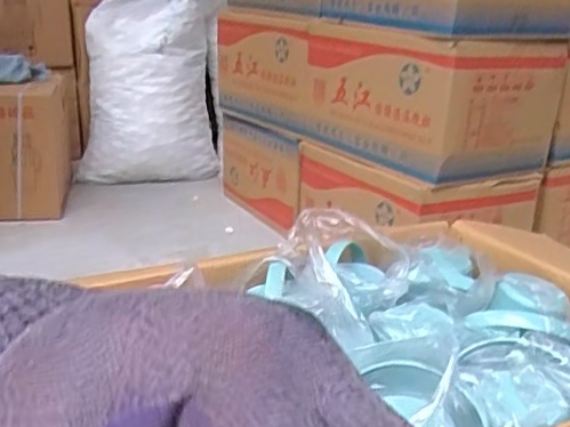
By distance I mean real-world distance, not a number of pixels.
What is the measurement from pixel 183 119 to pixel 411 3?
55.51 inches

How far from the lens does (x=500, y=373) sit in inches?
30.47

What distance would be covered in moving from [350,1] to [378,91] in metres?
0.272

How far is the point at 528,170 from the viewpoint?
5.825 ft

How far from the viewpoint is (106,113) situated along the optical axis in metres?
2.664

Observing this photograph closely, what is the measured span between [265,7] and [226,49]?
191 millimetres

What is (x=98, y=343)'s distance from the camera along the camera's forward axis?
143 mm

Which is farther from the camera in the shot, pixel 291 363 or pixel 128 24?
pixel 128 24

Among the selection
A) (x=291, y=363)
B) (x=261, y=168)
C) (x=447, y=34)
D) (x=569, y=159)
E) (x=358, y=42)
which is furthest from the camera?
(x=261, y=168)

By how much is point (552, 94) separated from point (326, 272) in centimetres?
112.4

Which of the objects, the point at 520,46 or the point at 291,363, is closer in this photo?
the point at 291,363

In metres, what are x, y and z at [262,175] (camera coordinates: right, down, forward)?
(-0.081, -0.136, 2.384)

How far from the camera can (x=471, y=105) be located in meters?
1.581

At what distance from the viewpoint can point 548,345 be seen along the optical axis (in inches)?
32.35

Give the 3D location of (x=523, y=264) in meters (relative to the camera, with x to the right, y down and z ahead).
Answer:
(0.364, 0.078, 1.026)

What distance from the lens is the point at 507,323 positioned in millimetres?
899

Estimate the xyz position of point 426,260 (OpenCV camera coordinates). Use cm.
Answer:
(21.3, 7.1, 101.2)

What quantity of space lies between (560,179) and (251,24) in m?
1.072

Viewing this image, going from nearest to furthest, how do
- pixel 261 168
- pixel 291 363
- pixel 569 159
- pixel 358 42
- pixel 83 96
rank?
pixel 291 363, pixel 358 42, pixel 569 159, pixel 261 168, pixel 83 96

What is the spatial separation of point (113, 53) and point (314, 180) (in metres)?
1.070

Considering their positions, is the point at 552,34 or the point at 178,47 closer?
the point at 552,34

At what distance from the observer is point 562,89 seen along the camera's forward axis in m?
1.792

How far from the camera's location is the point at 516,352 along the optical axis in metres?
0.821
